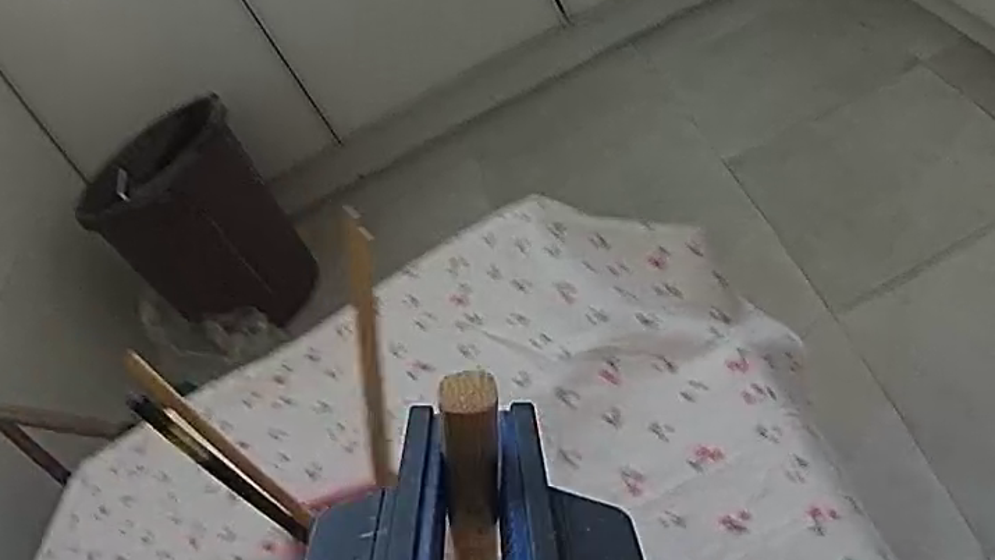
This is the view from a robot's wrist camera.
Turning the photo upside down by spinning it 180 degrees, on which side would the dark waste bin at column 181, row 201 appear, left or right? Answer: right
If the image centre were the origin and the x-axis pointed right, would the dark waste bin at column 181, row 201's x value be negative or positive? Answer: negative
